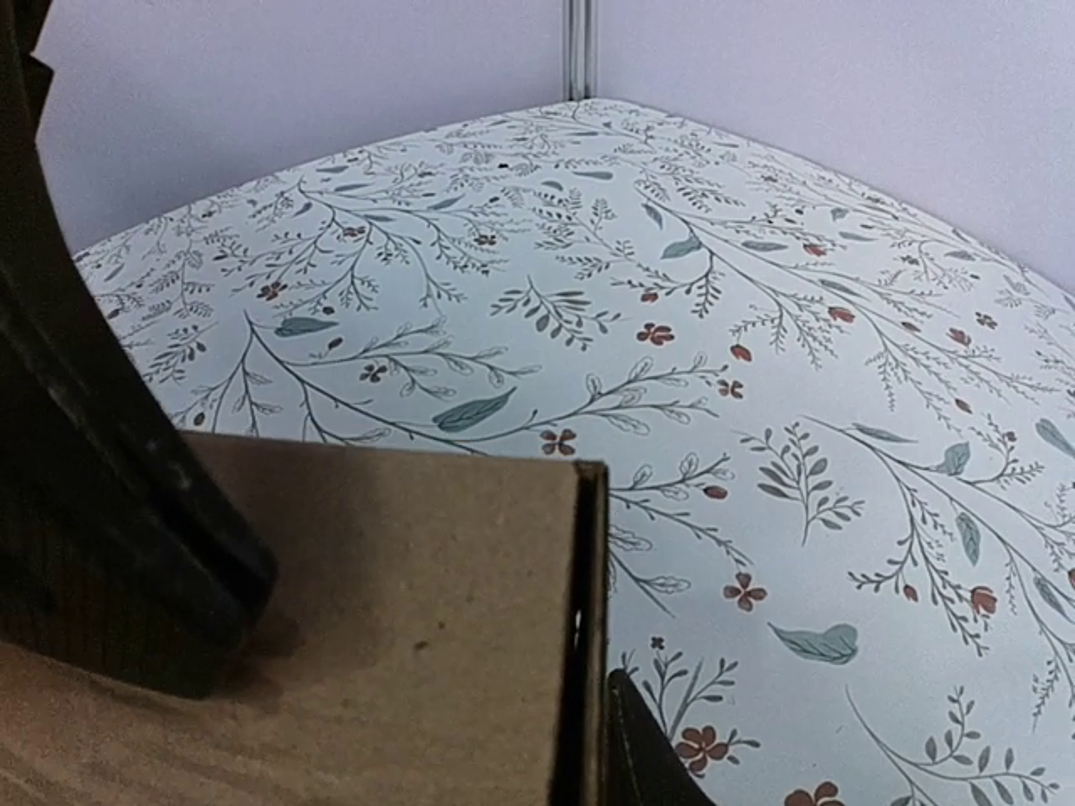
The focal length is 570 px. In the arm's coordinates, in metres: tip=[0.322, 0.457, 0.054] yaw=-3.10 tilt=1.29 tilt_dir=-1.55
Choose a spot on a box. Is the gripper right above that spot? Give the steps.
Box: at (424, 667)
Spot straight below the gripper: (546, 694)
Offset right in the picture: about -0.012 m
Offset up in the picture: about -0.017 m, ignoring height (the point only appears above the landing spot because of the viewpoint)
Picture right, in the arm's axes = (cos(yaw), sin(yaw)) = (cos(-3.10), sin(-3.10)) = (-0.999, -0.042)
Picture up, in the arm's axes = (-sin(yaw), cos(yaw)) = (0.042, -0.999)
Move = offset right * picture right + offset up * picture up = -0.012 * (-0.999, -0.042) + (-0.017) * (0.042, -0.999) = (0.011, 0.017) m
Target = tip + move = (0.322, 0.457) + (0.011, 0.017) = (0.333, 0.474) m
Distance to move = sqrt(0.011^2 + 0.017^2) = 0.02025 m
Lined up (within 0.02 m)? 0.02025 >= 0.02, so no
